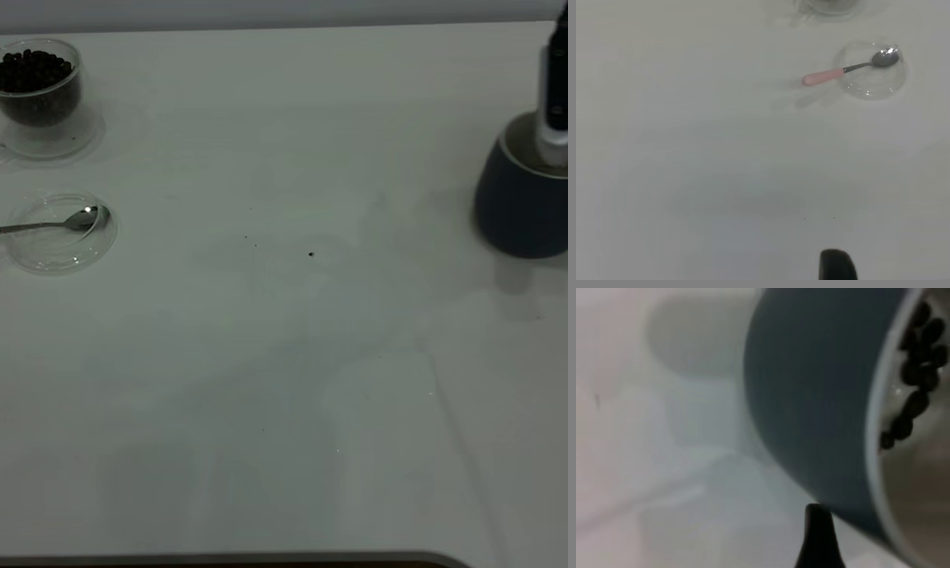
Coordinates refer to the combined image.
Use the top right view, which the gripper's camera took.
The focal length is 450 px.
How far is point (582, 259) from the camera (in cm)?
47.7
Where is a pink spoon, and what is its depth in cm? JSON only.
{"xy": [821, 76], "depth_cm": 56.6}
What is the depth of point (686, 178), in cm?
51.3
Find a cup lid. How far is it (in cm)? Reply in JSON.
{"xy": [873, 69], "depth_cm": 57.0}
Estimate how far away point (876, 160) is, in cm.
51.9
